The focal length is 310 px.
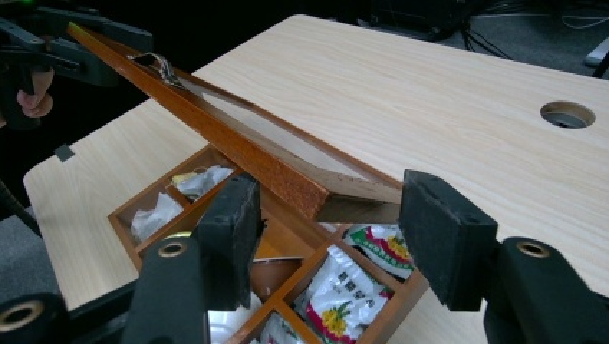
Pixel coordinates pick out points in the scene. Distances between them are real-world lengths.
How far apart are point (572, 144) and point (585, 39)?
1575mm

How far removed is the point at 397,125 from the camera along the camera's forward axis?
0.391 m

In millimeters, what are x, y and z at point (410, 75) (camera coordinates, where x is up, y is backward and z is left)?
(142, -457, -156)

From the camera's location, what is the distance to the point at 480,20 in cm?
168.9

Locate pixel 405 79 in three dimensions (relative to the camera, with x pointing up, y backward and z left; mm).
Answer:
(134, -452, -148)

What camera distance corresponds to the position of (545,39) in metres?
1.468

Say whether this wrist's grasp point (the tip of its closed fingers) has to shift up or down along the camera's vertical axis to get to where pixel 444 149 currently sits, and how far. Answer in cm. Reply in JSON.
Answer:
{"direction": "up", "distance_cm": 3.1}

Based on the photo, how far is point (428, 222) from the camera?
0.081 meters

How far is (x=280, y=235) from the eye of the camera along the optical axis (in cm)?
31.0

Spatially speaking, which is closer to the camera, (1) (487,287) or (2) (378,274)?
(1) (487,287)

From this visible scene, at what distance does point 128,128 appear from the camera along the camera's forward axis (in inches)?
19.94

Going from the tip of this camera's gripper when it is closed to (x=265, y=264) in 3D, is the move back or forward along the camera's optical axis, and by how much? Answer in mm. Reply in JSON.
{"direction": "forward", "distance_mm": 130}

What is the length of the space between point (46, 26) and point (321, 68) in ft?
1.183

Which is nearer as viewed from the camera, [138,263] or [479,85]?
[138,263]

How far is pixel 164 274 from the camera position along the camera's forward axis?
0.057 m

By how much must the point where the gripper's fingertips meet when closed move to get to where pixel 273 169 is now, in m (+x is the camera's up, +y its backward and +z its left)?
(0.007, 0.024, 0.017)

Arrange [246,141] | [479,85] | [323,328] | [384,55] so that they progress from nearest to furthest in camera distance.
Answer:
[246,141] < [323,328] < [479,85] < [384,55]

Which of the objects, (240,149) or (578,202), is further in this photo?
(578,202)

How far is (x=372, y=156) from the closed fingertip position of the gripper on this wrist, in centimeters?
26.1

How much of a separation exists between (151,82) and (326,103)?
31.5 centimetres

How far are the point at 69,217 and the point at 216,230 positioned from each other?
0.429 metres

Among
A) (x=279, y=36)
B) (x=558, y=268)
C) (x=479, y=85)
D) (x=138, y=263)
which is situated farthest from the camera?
(x=279, y=36)

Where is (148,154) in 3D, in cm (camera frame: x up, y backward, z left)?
(2.5, -45.0, 22.5)

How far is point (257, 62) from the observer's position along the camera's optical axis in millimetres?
573

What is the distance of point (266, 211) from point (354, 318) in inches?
6.08

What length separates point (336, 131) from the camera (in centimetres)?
40.5
